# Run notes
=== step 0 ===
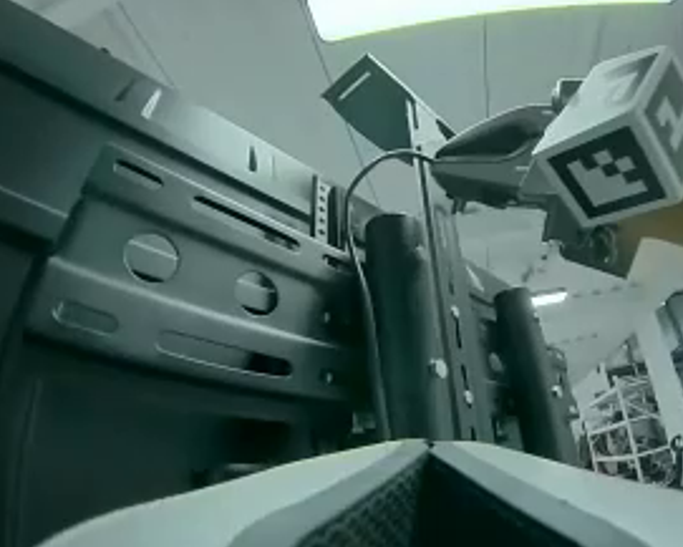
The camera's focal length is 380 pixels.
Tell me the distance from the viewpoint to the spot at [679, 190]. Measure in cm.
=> 14.5 cm.
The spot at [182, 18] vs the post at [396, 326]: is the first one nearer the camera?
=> No.
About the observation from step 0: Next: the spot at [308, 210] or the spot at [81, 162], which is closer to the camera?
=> The spot at [81, 162].
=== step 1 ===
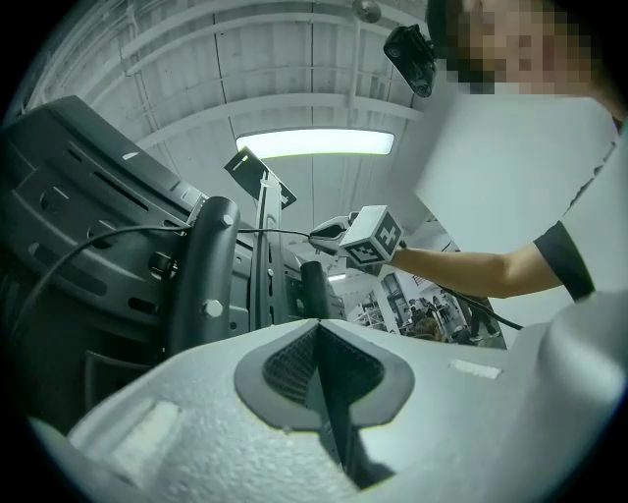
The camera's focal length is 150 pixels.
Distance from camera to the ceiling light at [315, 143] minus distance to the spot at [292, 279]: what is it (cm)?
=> 60.5 cm.
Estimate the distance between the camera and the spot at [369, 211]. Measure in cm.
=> 24.5 cm.
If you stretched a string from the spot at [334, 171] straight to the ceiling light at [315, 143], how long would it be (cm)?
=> 67.2 cm.
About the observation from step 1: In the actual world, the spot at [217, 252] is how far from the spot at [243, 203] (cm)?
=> 176.0 cm.
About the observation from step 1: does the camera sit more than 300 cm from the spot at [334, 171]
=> No.
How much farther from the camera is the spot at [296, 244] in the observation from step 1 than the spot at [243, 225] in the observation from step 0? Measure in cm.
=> 222.8 cm.
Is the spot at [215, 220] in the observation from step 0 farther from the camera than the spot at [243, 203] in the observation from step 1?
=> No.
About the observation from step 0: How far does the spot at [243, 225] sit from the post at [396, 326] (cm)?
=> 12.4 cm.
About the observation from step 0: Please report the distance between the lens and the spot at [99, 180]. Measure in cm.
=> 19.9 cm.
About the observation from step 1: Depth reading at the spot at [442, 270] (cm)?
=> 22.4 cm.
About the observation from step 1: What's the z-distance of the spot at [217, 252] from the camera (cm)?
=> 11.8 cm.
